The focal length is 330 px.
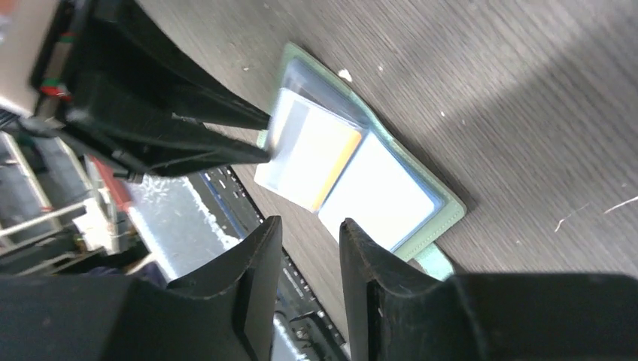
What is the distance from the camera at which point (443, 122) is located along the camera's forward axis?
17.4cm

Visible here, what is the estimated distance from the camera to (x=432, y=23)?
158 millimetres

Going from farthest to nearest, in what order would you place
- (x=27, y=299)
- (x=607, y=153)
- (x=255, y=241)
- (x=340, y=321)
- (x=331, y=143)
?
(x=340, y=321)
(x=331, y=143)
(x=607, y=153)
(x=255, y=241)
(x=27, y=299)

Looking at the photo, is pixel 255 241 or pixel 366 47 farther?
pixel 366 47

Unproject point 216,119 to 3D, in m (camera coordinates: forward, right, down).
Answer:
(0.228, -0.069, -0.045)

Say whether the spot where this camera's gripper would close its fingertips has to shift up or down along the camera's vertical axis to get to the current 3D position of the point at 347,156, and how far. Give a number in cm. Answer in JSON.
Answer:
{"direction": "up", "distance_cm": 3.6}

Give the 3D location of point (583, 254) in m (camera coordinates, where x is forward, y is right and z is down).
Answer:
(0.151, 0.126, 0.033)

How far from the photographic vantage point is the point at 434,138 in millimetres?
181

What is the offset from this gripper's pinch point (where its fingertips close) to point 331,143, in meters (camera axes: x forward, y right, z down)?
(0.061, 0.014, -0.045)

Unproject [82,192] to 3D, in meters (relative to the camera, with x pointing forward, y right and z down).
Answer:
(3.368, -2.432, 0.087)

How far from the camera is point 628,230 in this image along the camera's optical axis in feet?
0.447

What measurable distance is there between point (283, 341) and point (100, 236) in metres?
0.788

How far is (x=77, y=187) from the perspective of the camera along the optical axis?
337.8 centimetres

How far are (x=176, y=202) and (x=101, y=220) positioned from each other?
1.984ft

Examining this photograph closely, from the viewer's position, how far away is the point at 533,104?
0.467 ft

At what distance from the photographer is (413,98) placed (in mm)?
181

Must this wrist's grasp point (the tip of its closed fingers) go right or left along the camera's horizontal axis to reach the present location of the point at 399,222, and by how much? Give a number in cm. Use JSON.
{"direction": "right", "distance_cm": 5.5}

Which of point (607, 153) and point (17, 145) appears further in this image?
point (17, 145)

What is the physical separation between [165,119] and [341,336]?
0.277 m

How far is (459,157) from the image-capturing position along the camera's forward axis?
0.175 metres

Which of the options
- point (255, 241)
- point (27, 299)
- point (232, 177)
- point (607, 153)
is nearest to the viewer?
point (27, 299)

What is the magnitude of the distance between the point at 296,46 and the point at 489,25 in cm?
12.3

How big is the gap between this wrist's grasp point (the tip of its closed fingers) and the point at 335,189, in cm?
8.8

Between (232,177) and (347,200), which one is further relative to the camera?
(232,177)

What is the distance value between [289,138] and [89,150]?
0.379 ft

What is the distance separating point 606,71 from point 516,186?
6.0 centimetres

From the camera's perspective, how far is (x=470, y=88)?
0.518ft
